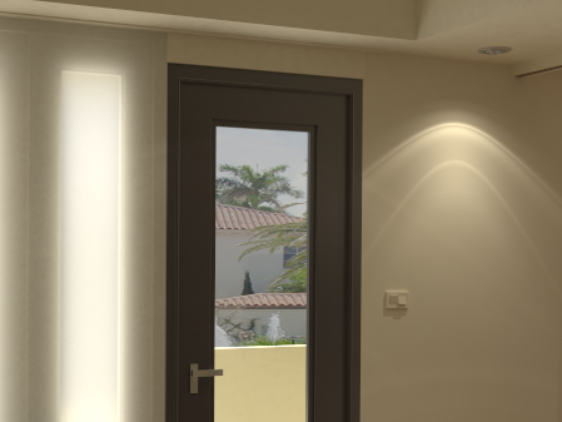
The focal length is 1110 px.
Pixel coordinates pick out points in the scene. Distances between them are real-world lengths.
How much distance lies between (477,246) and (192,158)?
1.60 meters

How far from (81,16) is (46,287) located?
112 centimetres

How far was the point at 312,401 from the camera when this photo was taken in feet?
17.1

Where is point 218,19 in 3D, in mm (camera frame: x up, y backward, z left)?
(793, -4664, 263)

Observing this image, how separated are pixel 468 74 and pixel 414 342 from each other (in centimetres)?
135

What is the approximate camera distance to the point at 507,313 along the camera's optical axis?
573 cm

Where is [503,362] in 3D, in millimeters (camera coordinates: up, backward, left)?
(-766, -5709, -1115)

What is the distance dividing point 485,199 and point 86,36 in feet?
7.21

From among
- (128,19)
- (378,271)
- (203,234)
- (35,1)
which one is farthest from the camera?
(378,271)

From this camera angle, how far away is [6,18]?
4.50 m

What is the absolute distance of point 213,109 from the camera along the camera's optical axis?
16.4ft

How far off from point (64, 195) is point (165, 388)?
955 millimetres

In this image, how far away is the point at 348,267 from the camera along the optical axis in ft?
17.4

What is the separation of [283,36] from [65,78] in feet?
3.34

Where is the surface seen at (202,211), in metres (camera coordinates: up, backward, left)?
(0.00, -4.94, 0.35)

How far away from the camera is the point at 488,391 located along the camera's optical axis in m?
5.66

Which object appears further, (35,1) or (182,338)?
(182,338)

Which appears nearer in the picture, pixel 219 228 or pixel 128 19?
pixel 128 19

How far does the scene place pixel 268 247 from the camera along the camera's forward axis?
202 inches

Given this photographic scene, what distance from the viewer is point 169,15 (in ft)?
15.0

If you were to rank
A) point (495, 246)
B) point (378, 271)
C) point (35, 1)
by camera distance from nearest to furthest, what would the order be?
point (35, 1) < point (378, 271) < point (495, 246)

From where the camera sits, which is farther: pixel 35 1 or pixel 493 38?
pixel 493 38

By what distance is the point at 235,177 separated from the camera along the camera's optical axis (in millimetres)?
5071
